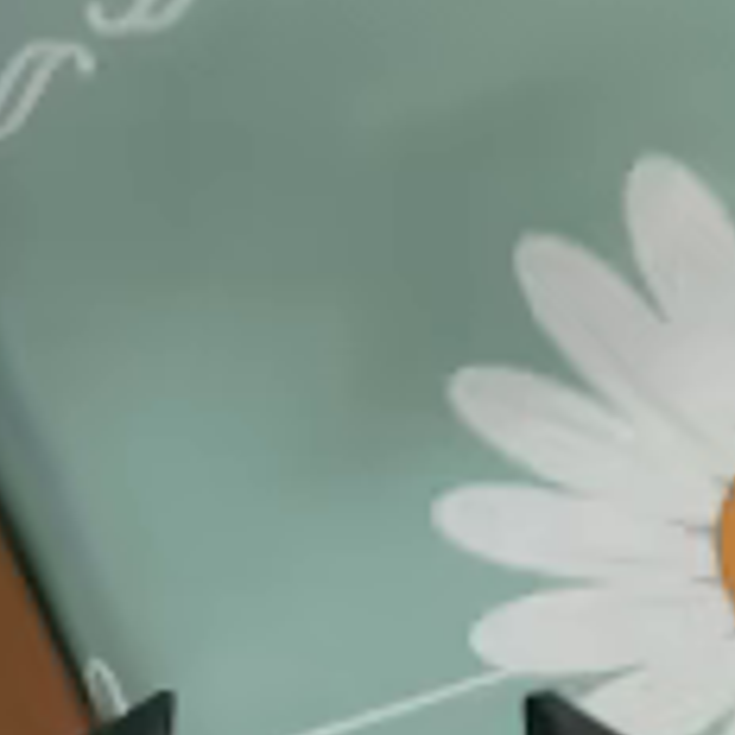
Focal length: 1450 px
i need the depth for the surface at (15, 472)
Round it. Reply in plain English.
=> Roughly 27 centimeters.
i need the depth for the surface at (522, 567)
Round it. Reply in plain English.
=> Roughly 23 centimeters.
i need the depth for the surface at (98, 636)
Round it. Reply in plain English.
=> Roughly 27 centimeters.
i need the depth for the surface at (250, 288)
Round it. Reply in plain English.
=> Roughly 23 centimeters.
